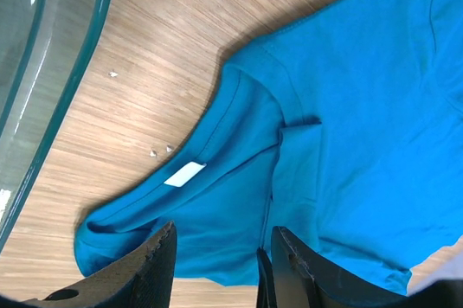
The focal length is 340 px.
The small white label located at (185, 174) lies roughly 9.8cm from the fingertips.
